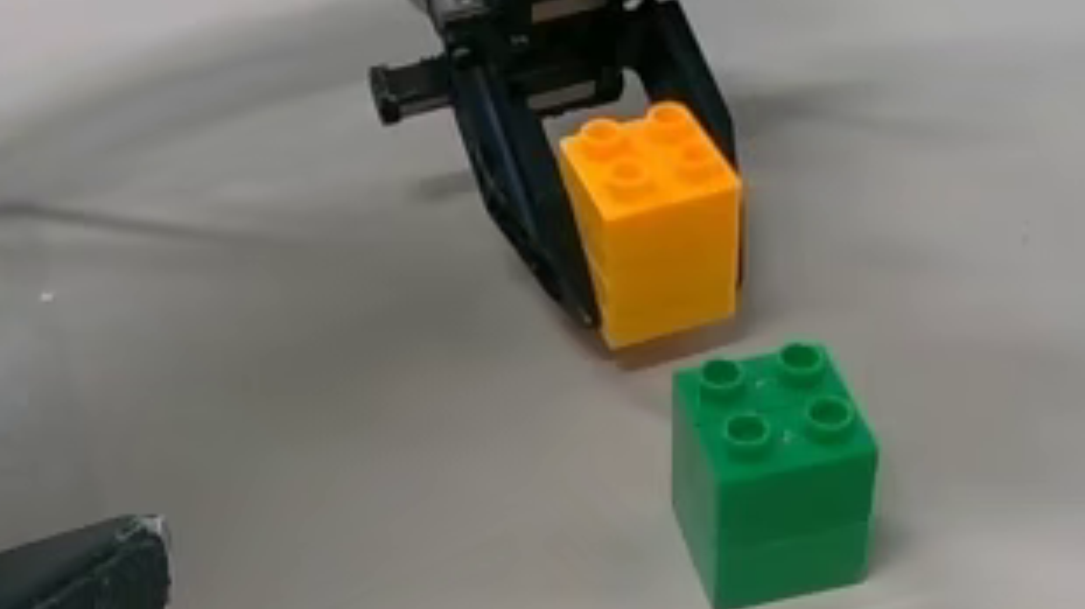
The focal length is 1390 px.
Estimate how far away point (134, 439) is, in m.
0.317
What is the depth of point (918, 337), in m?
0.318
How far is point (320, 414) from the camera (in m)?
0.318
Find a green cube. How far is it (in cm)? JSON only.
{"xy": [778, 453], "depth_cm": 24.5}
